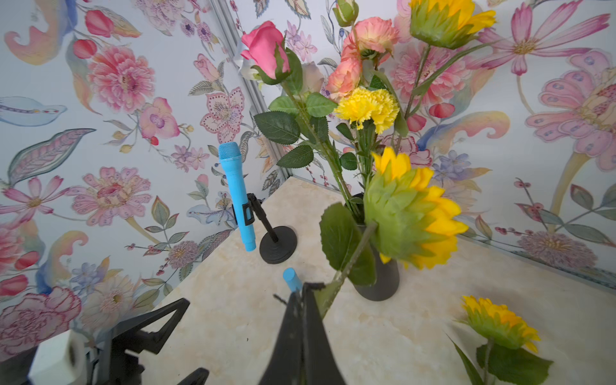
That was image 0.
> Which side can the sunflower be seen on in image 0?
Right
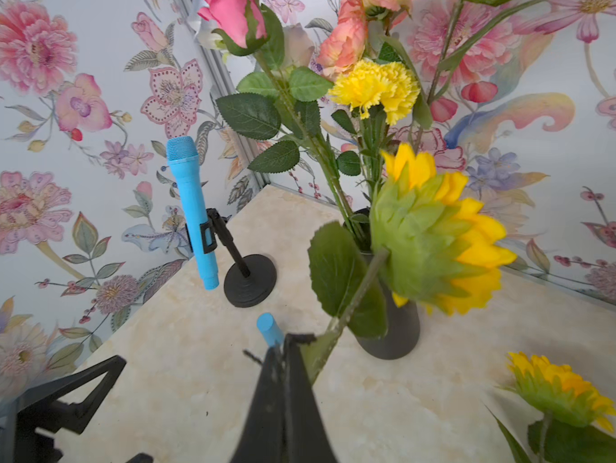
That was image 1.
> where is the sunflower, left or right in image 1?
Right
